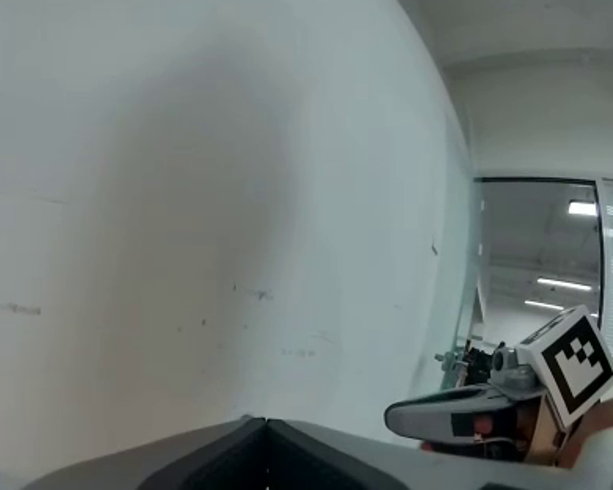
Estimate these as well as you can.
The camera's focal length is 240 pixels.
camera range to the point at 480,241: 61.4 inches
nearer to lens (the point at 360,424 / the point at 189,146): The point at 189,146
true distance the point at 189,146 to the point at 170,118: 1.5 inches
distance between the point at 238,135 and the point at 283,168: 3.2 inches
